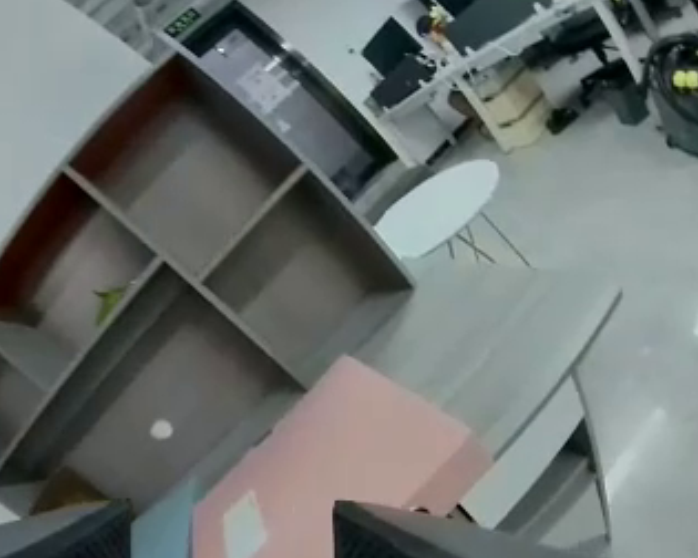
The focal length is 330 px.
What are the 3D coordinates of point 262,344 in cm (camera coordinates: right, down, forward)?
(-13.3, 10.2, 50.9)

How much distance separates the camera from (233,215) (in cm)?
60.8

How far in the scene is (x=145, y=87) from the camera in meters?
0.43

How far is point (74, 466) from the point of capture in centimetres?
49.4

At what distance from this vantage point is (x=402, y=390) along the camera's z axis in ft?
1.10

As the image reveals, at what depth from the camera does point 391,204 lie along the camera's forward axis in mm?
3372

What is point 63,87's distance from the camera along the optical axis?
46.8 cm

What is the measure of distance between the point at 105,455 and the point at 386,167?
361.7cm

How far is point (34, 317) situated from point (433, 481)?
2.354 ft

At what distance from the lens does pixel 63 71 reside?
46.4 centimetres

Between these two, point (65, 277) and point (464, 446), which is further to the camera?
point (65, 277)

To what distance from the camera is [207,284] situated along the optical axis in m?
0.59

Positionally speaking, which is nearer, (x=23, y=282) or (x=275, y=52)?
(x=23, y=282)

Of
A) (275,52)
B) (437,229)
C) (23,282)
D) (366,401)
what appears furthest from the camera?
(275,52)

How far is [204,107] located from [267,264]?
12.61 inches

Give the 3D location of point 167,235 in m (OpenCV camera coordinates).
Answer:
(-0.326, -0.091, 0.560)

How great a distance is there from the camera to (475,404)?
33.6 cm

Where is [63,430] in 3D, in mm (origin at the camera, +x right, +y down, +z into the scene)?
(-593, 314, 484)

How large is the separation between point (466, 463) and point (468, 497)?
0.416ft

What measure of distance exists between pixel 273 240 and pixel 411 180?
3097 mm

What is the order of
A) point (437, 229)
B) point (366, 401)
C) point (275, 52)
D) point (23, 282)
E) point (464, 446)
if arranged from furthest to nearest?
point (275, 52)
point (437, 229)
point (23, 282)
point (366, 401)
point (464, 446)

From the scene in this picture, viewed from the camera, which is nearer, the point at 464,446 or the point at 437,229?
the point at 464,446

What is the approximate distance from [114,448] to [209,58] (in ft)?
11.91
